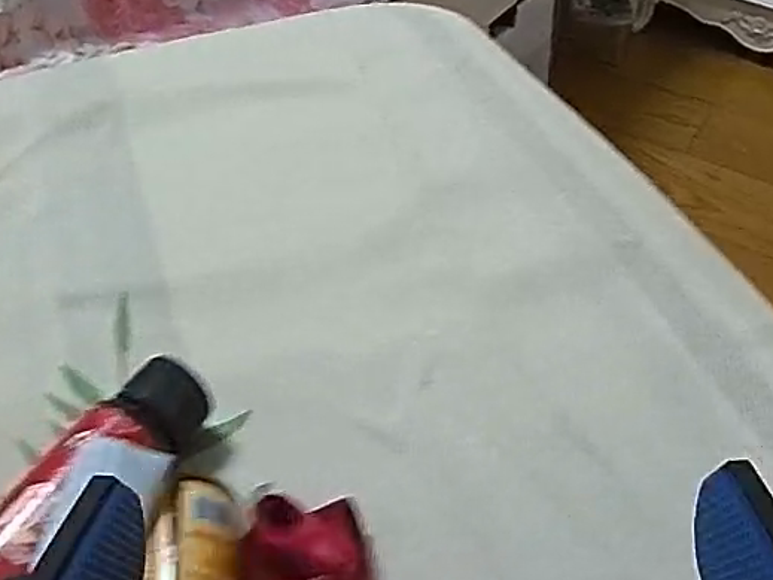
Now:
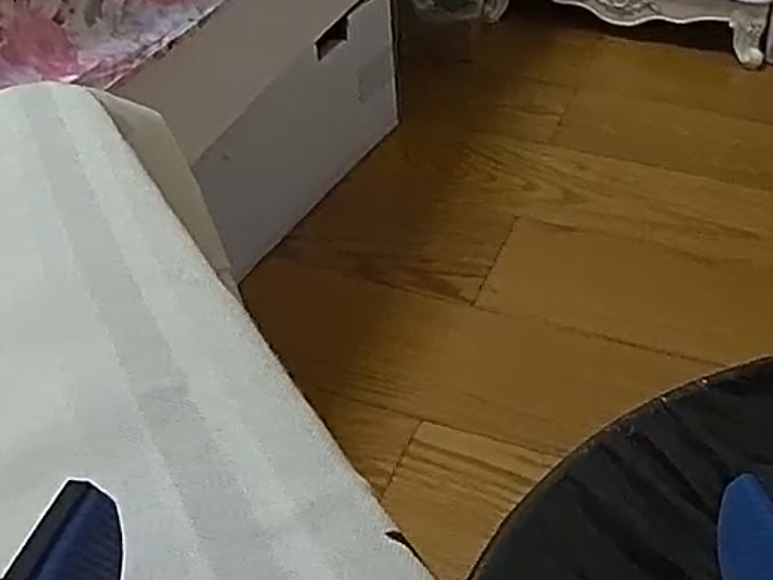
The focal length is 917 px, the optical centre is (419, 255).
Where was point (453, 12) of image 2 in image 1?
[608, 17]
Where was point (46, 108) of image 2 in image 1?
[430, 23]
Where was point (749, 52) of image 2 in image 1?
out of view
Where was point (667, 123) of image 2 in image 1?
out of view
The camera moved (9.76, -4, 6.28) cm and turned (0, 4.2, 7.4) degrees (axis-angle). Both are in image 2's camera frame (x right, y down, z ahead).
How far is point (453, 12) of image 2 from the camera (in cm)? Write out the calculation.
In image 1: (608, 17)
Lens distortion: too large to triangulate
Depth by eye ≈ 146.9 cm
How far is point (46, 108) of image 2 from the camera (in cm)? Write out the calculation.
In image 1: (430, 23)
Lens distortion: too large to triangulate
Depth by eye ≈ 30.2 cm
